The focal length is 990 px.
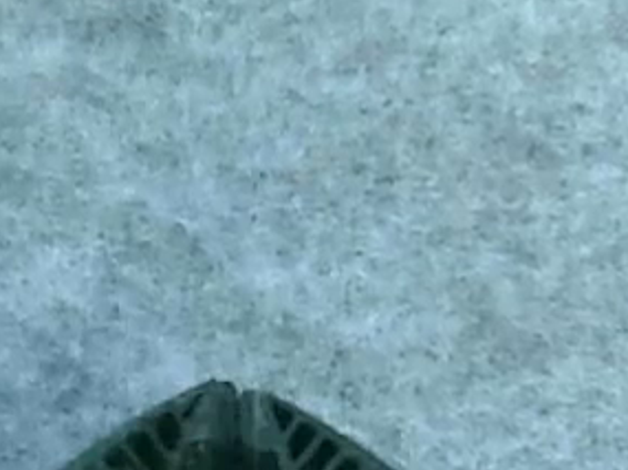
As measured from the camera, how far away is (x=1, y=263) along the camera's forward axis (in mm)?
151

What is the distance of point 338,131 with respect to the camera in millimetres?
159

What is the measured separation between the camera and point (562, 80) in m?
0.16

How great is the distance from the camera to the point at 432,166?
0.519ft

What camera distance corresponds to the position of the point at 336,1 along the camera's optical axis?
0.542 ft

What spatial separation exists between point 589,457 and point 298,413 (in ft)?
0.18

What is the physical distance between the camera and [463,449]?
0.15m

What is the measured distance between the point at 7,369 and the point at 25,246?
1.9 centimetres

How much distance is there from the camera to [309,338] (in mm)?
151

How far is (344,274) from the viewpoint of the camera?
15.3cm

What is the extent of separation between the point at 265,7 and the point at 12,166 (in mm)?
49

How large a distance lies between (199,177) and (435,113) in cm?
3.9

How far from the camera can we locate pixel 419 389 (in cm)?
15.0

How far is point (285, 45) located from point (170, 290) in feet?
0.15

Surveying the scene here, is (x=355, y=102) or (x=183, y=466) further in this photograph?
(x=355, y=102)

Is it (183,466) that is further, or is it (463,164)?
(463,164)

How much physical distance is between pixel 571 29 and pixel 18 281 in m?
0.10

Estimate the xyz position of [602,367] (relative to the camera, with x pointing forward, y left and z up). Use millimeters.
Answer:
(152, -44, -20)

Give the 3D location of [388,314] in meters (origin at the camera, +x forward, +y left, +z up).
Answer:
(0.152, -0.011, -0.012)

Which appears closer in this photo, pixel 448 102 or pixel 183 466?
pixel 183 466

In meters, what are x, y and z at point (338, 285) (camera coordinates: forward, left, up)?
(0.153, -0.004, -0.008)
